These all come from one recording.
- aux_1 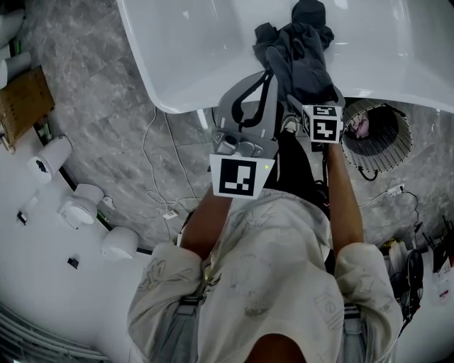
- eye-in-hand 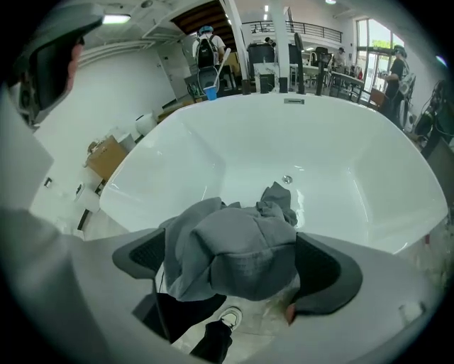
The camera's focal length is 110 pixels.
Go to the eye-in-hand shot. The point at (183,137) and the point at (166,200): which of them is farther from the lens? point at (183,137)
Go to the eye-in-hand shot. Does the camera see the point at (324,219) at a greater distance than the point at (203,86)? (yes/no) no
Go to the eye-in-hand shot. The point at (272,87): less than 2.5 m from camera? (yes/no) yes
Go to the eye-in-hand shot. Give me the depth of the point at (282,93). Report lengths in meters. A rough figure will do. 0.43
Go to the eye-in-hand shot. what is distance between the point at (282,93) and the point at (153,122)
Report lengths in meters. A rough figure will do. 2.84
